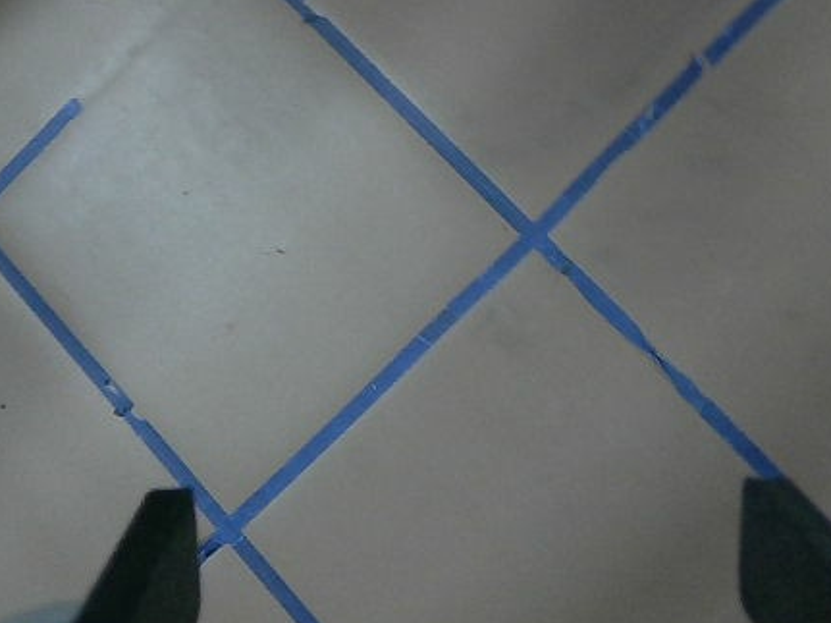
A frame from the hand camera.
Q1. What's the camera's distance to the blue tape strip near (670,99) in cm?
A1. approximately 48.6 cm

